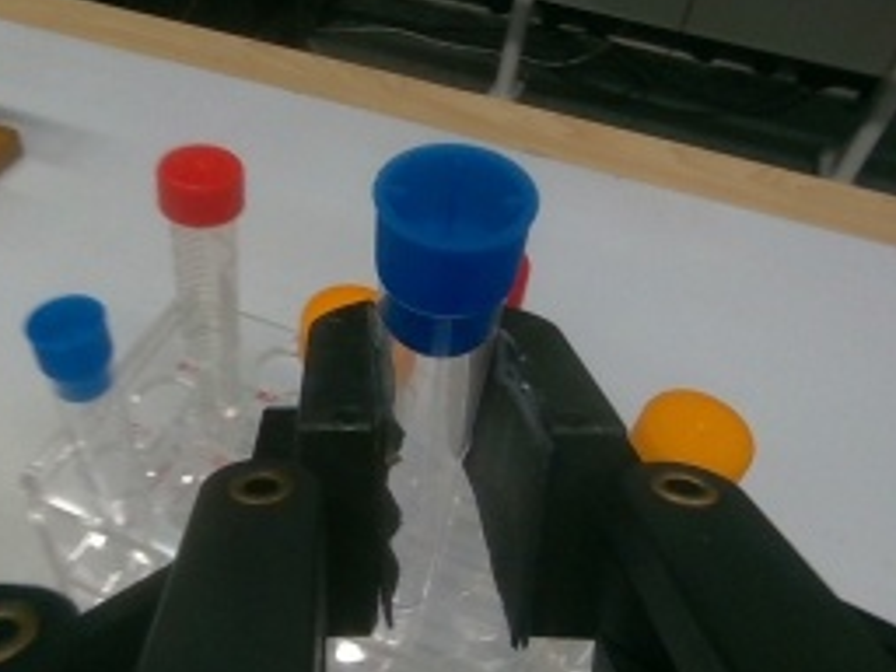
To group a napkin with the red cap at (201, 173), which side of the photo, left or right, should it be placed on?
Left
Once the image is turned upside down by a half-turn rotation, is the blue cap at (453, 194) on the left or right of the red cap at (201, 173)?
Left
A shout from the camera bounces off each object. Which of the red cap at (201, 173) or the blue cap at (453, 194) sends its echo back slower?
The red cap
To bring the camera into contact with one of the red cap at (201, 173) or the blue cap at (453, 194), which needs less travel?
The blue cap
